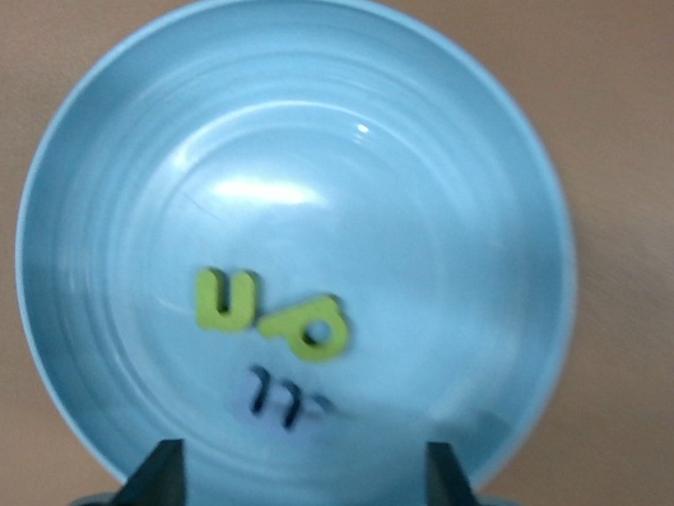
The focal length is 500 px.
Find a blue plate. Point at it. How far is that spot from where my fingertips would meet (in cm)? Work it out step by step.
Where the fingertips would meet: pixel (304, 476), depth ≈ 16.4 cm
Blue plate: pixel (459, 156), depth ≈ 17.6 cm
Ahead = object depth - fingertip depth = 17.6 - 16.4 = 1.2 cm
Right of the fingertips ≈ 5.5 cm
Down from the fingertips ≈ -11.0 cm
Straight-line distance = sqrt(ahead^2 + right^2 + down^2) = sqrt(1.2^2 + 5.5^2 + (-11.0)^2) = 12.4 cm
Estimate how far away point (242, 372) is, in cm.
20.4
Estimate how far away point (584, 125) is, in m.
0.18
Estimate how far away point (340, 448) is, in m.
0.20
